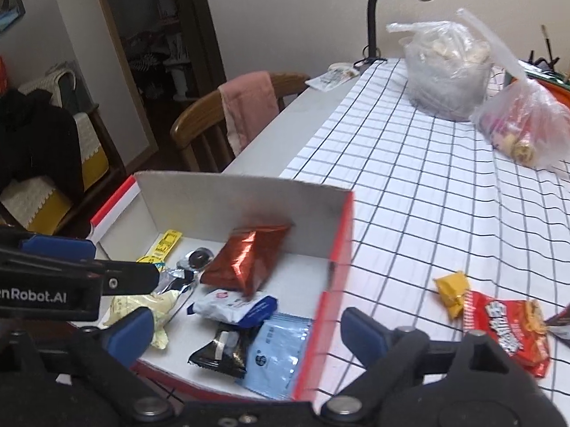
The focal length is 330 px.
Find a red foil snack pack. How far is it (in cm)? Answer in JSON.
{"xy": [247, 258], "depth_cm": 34.1}
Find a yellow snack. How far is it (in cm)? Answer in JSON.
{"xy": [453, 285], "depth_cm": 30.1}
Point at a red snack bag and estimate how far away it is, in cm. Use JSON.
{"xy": [514, 323], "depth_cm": 24.1}
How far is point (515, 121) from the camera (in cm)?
42.0
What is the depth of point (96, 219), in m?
0.357
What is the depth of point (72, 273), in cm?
12.2
